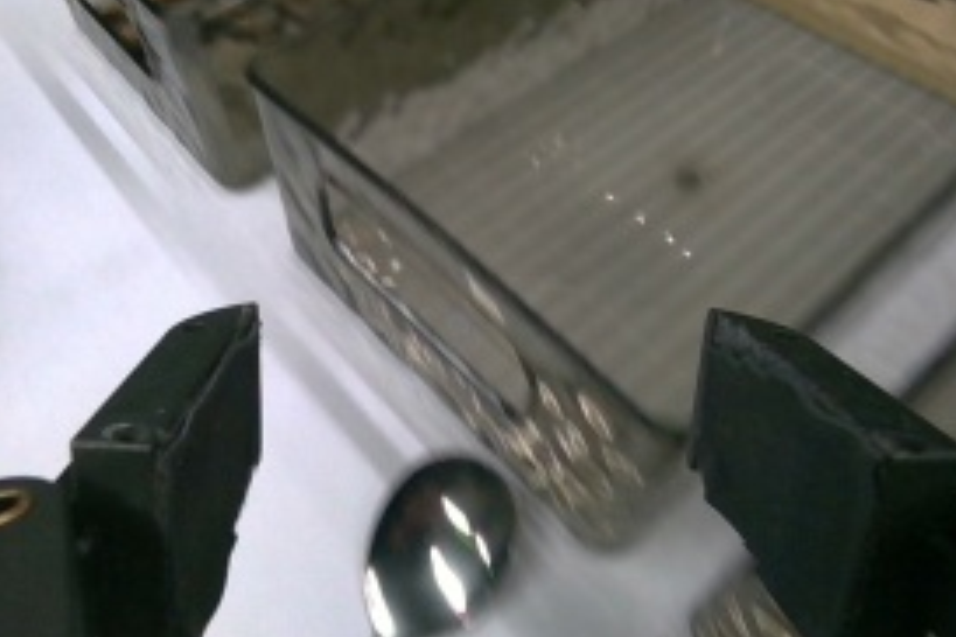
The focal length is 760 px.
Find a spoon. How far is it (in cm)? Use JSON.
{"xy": [421, 554], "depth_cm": 19.0}
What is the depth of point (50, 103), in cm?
32.6
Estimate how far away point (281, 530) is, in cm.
21.1
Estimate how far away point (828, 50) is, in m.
0.324
